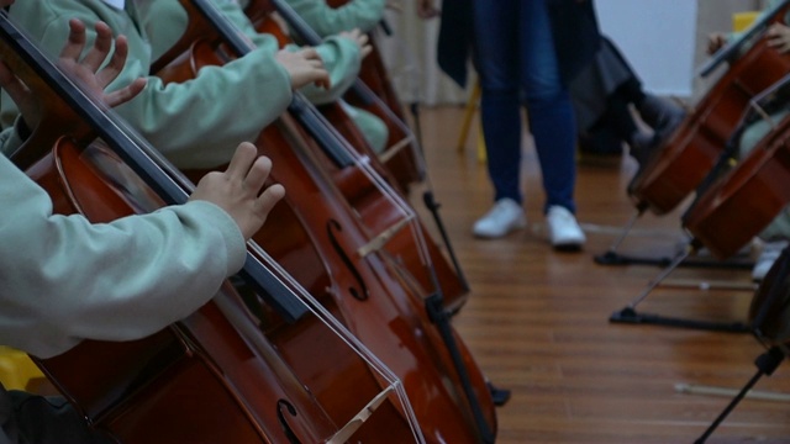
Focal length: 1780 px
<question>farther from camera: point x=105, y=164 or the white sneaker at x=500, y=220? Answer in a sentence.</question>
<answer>Seen from the camera, of point x=105, y=164 and the white sneaker at x=500, y=220 the further one is the white sneaker at x=500, y=220.</answer>
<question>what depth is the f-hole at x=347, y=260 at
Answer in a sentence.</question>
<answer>The distance from the camera to the f-hole at x=347, y=260 comes out to 2.83 meters.</answer>
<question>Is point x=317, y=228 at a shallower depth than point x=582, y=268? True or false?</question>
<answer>True</answer>
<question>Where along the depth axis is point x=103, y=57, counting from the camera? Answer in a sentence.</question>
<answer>The z-distance from the camera to point x=103, y=57 is 2.46 meters.</answer>
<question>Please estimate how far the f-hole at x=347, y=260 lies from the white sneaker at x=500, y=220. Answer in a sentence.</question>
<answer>The Euclidean distance from the f-hole at x=347, y=260 to the white sneaker at x=500, y=220 measures 1.81 meters.</answer>
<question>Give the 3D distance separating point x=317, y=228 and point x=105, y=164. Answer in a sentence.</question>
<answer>The actual distance between point x=317, y=228 and point x=105, y=164 is close to 0.53 meters.</answer>
